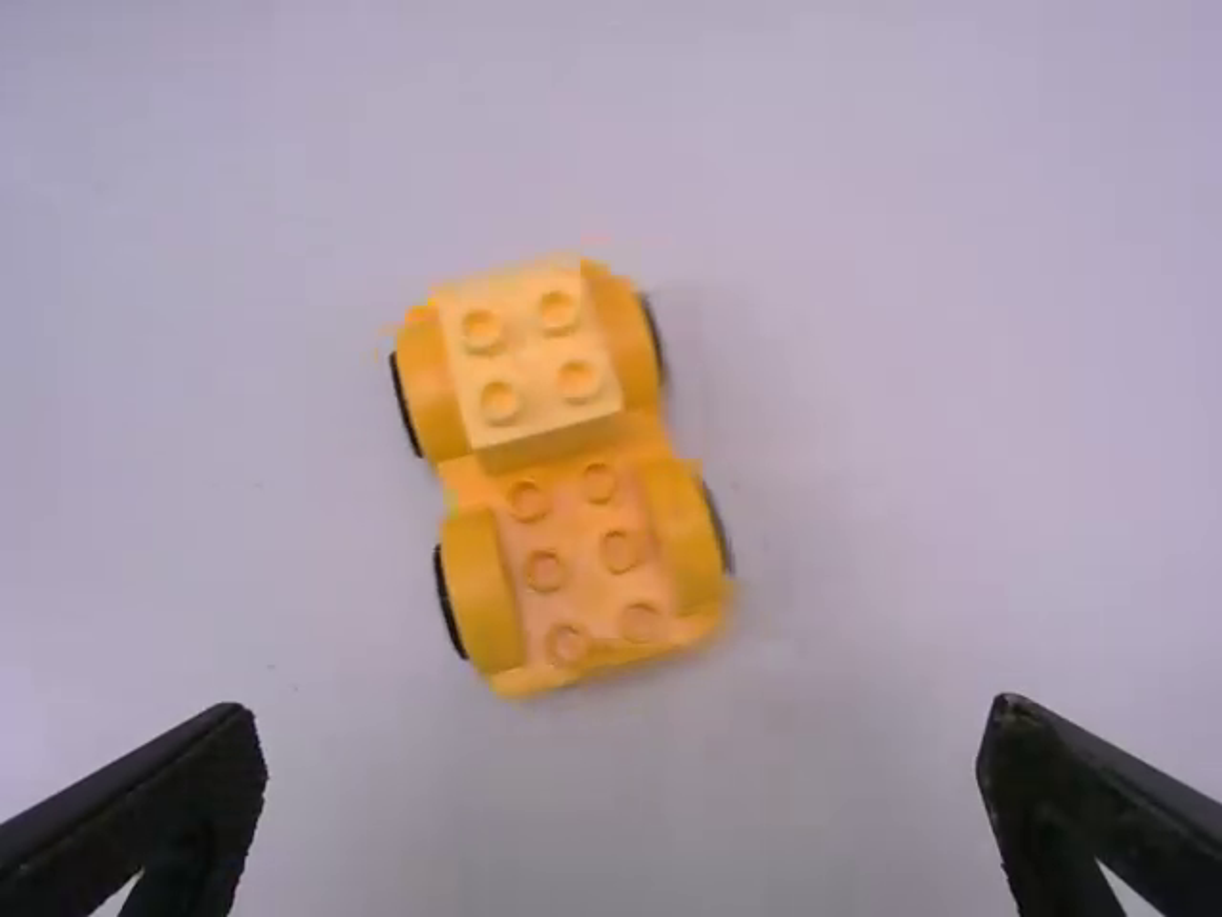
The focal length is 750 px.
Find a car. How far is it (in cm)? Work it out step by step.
Location: (573, 553)
Opposite edges: (497, 270), (611, 669)
Span in the image = √((611 − 497)² + (669 − 270)²) = 415 px
Actual span ≈ 8.8 cm
Depth = focal length × actual span / span in the image = 750 × 8.8 / 415 = 15.9 cm
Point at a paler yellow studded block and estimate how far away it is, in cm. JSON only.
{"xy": [529, 354], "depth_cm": 15.3}
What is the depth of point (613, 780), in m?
0.168
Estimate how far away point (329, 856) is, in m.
0.162
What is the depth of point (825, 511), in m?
0.186
